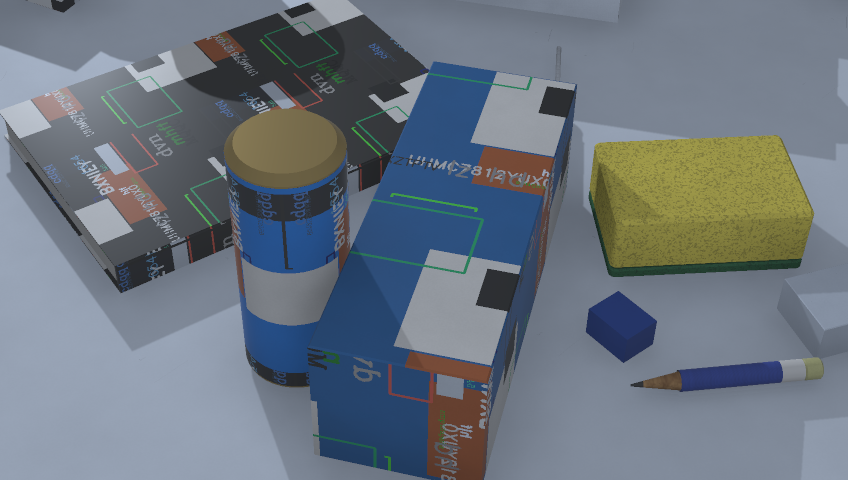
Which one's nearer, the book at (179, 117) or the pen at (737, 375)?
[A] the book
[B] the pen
[B] the pen

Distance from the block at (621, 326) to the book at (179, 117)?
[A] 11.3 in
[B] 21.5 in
[A] 11.3 in

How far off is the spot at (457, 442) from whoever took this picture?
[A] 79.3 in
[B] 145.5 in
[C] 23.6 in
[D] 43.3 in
[C] 23.6 in

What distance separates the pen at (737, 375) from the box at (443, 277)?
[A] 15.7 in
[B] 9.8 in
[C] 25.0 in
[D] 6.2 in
[D] 6.2 in

